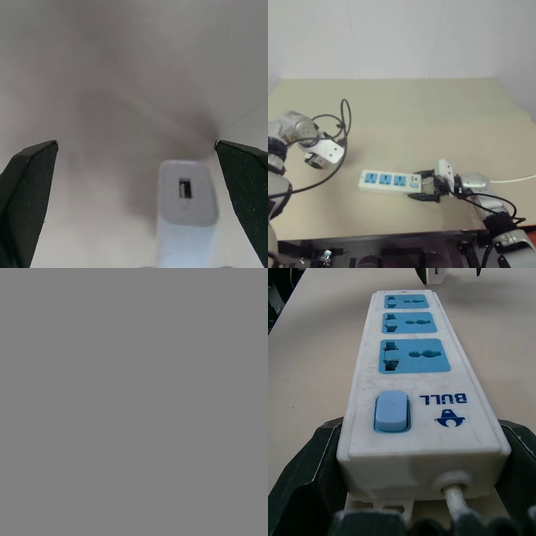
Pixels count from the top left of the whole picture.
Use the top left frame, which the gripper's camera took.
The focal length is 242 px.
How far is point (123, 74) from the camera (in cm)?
9.4
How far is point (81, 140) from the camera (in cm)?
11.2
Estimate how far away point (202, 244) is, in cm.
9.0
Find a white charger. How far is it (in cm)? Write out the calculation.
Pixel: (186, 196)
Edges: (158, 217), (217, 218)
Span in the image = √((217 - 158)² + (218 - 217)²) = 59 px
Actual span ≈ 2.2 cm
Depth = focal length · actual span / span in the image = 242 · 2.2 / 59 = 9.0 cm
